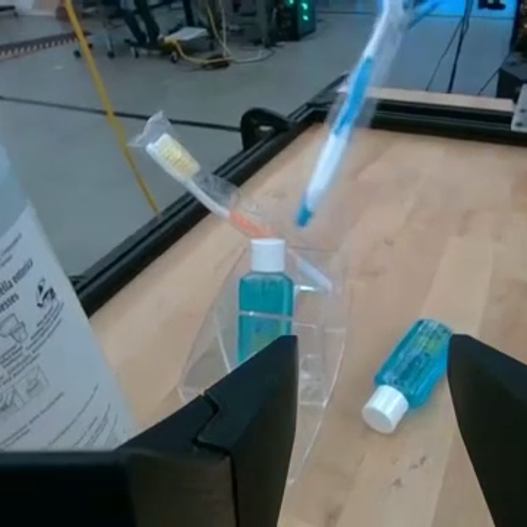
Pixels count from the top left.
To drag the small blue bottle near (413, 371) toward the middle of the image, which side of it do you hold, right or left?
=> left
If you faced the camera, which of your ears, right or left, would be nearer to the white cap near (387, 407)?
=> left
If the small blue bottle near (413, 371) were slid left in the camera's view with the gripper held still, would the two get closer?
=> yes
